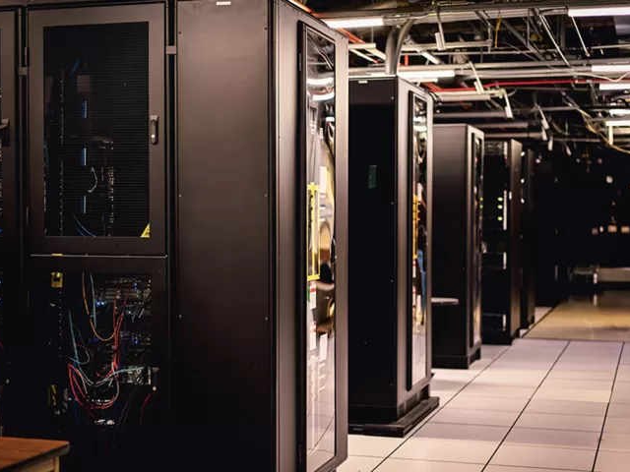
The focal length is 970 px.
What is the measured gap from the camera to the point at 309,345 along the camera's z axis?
4676mm

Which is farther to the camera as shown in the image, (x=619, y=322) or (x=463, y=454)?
(x=619, y=322)

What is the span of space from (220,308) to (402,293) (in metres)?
2.64

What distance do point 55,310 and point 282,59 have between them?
1.57 m

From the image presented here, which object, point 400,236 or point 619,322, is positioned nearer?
point 400,236

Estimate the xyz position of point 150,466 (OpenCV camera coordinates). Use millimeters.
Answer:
(-747, 1045, 4406)

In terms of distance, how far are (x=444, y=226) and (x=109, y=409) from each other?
5584mm

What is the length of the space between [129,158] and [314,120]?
0.93 m

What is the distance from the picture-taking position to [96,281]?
177 inches

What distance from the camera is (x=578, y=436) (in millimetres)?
6630

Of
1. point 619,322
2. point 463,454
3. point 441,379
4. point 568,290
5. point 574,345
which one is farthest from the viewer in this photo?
point 568,290

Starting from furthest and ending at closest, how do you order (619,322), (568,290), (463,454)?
(568,290)
(619,322)
(463,454)

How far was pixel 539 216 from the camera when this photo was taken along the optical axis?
50.1 feet

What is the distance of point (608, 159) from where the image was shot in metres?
22.3

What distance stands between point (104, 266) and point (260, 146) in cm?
90

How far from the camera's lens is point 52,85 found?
449 centimetres

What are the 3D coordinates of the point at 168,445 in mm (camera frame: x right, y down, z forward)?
(-658, 946, 4380)

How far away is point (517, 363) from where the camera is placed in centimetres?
1008

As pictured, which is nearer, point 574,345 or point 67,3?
point 67,3

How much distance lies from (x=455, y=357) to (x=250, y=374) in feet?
18.5

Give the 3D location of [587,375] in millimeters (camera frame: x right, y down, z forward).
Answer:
(2613, 1337, 9365)

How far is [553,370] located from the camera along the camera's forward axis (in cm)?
967

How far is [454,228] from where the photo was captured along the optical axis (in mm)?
9530
